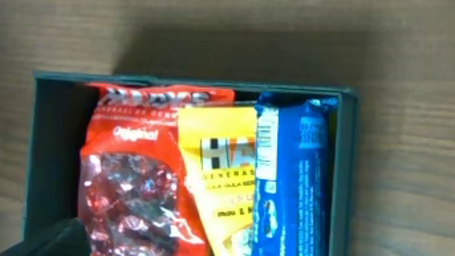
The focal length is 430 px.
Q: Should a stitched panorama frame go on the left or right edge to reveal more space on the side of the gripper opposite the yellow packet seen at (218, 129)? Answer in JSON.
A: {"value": "right"}
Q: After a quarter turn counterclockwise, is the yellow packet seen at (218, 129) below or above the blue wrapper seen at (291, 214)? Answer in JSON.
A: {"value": "below"}
